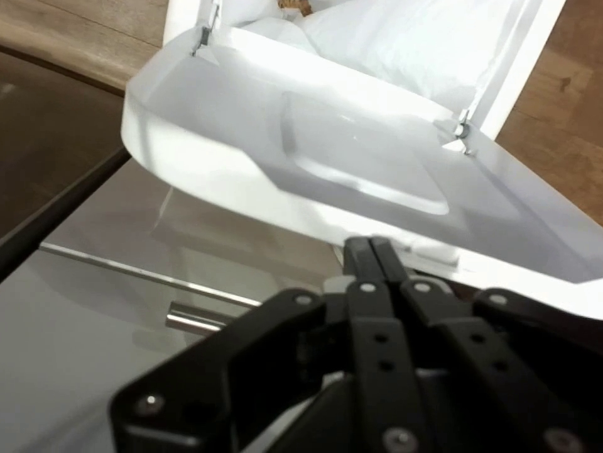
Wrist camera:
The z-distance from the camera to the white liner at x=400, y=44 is 19.7 inches.
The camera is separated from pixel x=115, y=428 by 3.1 inches.
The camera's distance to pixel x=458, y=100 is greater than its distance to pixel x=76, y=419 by 11.1 inches.
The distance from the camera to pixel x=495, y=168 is 14.8 inches.
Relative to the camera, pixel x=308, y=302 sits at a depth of 4.8 inches.
